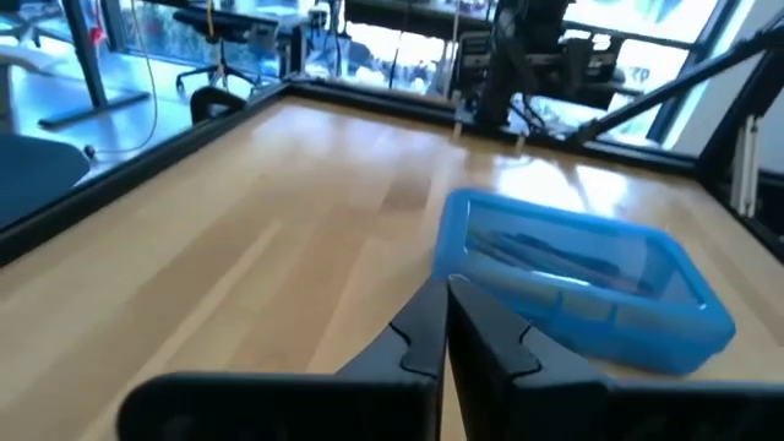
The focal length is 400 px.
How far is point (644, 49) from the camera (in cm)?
283.8
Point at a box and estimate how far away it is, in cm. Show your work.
Pixel: (576, 294)
Endpoints: (436, 248), (732, 319)
Apparent size = √((732 − 436)² + (319 − 248)²) = 304 px
Physical size ≈ 20.7 cm
Distance = focal length × physical size / apparent size = 400 × 20.7 / 304 = 27.2 cm
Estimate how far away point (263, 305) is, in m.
0.289
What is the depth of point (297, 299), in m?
0.301
